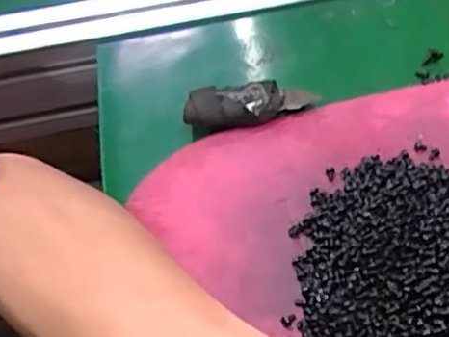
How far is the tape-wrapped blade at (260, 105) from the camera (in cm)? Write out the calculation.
Edge pixels: (182, 112), (320, 97)
Actual size ≈ 7.5 cm
Size in pixels = √((320 - 182)² + (112 - 97)²) = 139 px
Focal length ≈ 620 px
Distance = focal length × actual size / size in pixels = 620 × 7.5 / 139 = 33.5 cm
